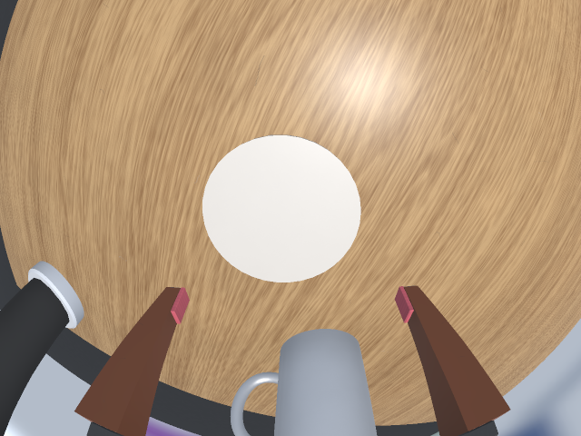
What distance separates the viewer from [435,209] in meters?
0.144

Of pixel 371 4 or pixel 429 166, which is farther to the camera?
pixel 429 166

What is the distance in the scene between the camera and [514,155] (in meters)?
0.124

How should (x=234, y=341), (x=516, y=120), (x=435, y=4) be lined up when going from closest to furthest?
(x=435, y=4)
(x=516, y=120)
(x=234, y=341)

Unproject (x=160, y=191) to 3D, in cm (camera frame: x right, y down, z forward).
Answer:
(-8.4, -1.7, 14.4)

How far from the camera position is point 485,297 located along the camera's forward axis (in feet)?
0.581

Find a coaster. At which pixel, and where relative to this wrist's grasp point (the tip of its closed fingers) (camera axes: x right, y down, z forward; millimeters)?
(281, 208), offset (-6, -39, 43)

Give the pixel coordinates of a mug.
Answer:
[315, 388]

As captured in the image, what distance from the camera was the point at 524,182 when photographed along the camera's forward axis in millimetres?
131

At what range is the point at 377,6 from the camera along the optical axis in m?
0.096

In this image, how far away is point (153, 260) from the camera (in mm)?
167

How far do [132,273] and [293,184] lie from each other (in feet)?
0.505

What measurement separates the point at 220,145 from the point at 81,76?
126mm

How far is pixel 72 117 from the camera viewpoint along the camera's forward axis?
0.122 meters

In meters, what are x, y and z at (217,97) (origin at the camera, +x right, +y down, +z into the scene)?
(-0.040, -0.066, 0.121)

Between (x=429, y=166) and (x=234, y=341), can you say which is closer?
(x=429, y=166)

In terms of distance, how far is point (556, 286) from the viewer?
17.8 centimetres

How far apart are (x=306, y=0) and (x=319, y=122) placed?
72 millimetres
